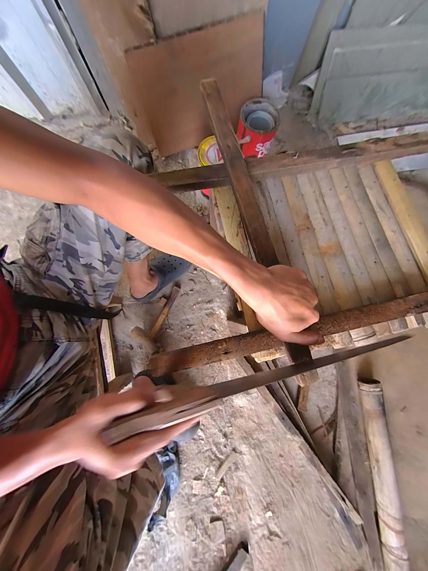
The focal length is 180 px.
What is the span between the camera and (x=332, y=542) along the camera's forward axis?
1.921ft

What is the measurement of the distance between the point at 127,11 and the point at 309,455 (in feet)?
4.430

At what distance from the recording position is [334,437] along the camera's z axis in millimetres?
640

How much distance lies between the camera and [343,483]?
0.619 meters

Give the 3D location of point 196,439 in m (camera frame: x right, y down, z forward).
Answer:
(-0.064, 0.561, 0.668)

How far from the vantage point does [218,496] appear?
0.633 metres

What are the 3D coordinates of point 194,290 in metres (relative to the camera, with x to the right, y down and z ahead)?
(-0.082, 0.022, 0.750)

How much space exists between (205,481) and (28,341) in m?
0.729

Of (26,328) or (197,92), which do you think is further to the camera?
(197,92)

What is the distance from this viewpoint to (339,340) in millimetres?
311

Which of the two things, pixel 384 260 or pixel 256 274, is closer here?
pixel 256 274

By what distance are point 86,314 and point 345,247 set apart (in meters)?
0.558

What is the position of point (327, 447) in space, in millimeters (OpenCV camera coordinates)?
(385, 548, 622)

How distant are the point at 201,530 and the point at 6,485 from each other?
29.67 inches

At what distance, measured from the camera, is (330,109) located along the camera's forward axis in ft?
2.717

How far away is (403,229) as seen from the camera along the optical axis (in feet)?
1.151

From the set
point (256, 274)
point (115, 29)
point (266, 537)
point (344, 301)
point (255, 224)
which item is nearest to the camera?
point (256, 274)

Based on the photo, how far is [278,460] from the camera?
630 mm

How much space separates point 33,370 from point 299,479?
846 mm

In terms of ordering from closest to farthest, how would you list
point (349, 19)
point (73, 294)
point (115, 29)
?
point (73, 294) < point (115, 29) < point (349, 19)

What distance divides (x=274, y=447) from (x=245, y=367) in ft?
0.927

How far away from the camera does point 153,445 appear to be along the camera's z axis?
0.185 m
